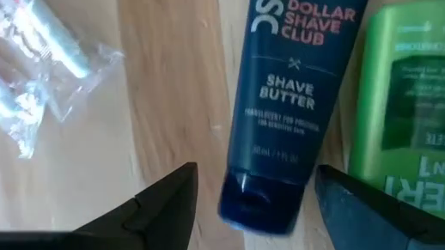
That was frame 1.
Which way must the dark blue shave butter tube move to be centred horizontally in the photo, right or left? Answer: Left.
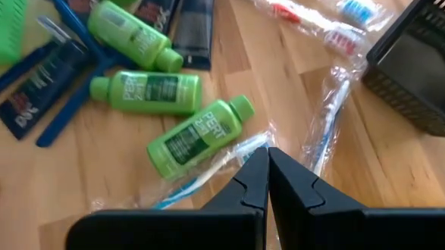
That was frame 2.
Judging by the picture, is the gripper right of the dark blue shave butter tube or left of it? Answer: Right.
